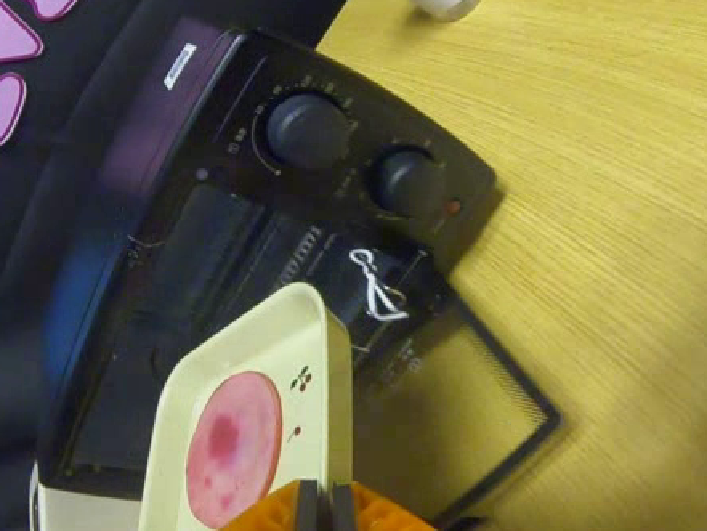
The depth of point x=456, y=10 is 39.6 cm.
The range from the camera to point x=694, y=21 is 22.4 cm.
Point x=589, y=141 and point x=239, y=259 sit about 20.7 cm from each other.
